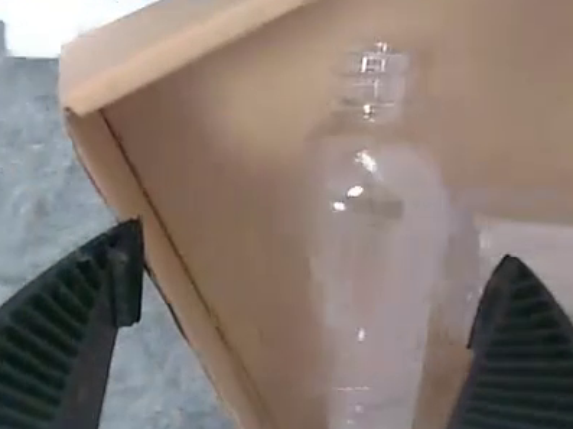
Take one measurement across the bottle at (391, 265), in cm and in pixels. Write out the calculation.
Actual size ~ 4.3 cm
Edge pixels: (311, 265), (443, 265)
Apparent size = 443 - 311 = 132 px
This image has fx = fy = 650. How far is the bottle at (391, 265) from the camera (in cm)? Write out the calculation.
Depth = focal length * actual size / apparent size = 650 * 4.3 / 132 = 21.2 cm
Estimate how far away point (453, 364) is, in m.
0.21
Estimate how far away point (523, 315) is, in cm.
10.5
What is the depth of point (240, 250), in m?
0.20
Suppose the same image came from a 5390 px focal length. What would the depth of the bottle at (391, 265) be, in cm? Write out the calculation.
Depth = focal length * actual size / apparent size = 5390 * 4.3 / 132 = 175.6 cm
